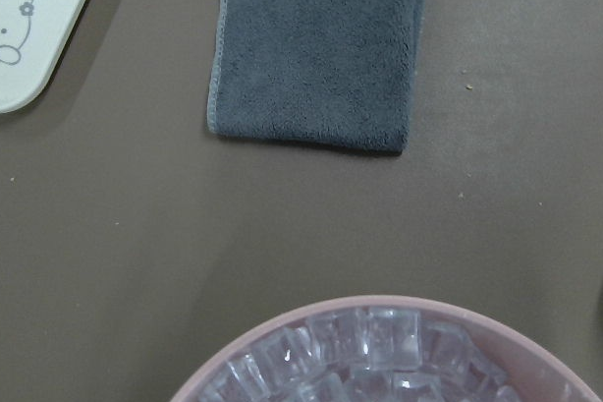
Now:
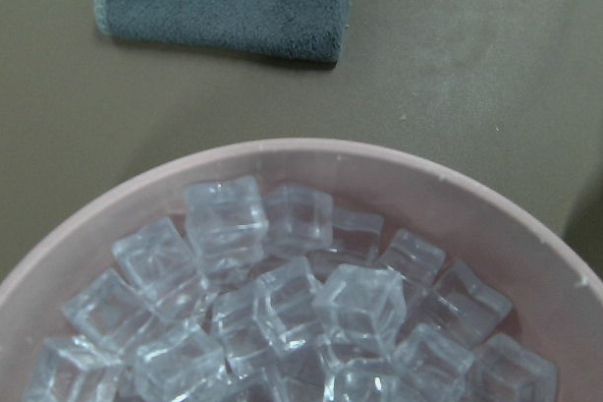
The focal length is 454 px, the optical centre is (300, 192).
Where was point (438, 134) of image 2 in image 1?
[490, 208]
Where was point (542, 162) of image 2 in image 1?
[580, 231]
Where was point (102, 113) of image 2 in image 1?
[212, 197]
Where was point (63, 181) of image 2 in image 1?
[183, 254]
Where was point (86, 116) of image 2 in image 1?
[199, 200]
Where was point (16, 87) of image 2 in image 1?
[141, 178]
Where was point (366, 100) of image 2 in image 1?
[429, 181]
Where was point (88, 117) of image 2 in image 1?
[201, 201]
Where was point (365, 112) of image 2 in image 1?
[429, 191]
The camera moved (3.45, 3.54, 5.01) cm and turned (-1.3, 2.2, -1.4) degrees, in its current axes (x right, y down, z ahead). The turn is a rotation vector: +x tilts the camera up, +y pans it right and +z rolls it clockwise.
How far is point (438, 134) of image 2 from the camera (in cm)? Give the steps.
In image 1: (490, 208)
Lens distortion: small
With the camera's turn undone = (490, 208) rotated by (1.3, -2.2, 1.4) degrees = (469, 202)
Parallax in y = 202 - 134 = 68 px
Pixels from centre = 202 - 192 = 10 px
Depth = (focal length * move down - pixels from centre * move ahead) / parallax = (454 * 3.54 - 10 * 5.01) / 68 = (1607.16 - 50.1) / 68 = 1557.06 / 68 = 22.9 cm
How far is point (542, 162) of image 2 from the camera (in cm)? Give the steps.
In image 1: (580, 231)
Lens distortion: small
With the camera's turn undone = (580, 231) rotated by (1.3, -2.2, 1.4) degrees = (555, 226)
Parallax in y = 226 - 162 = 64 px
Pixels from centre = 226 - 192 = 34 px
Depth = (focal length * move down - pixels from centre * move ahead) / parallax = (454 * 3.54 - 34 * 5.01) / 64 = (1607.16 - 170.34) / 64 = 1436.82 / 64 = 22.5 cm
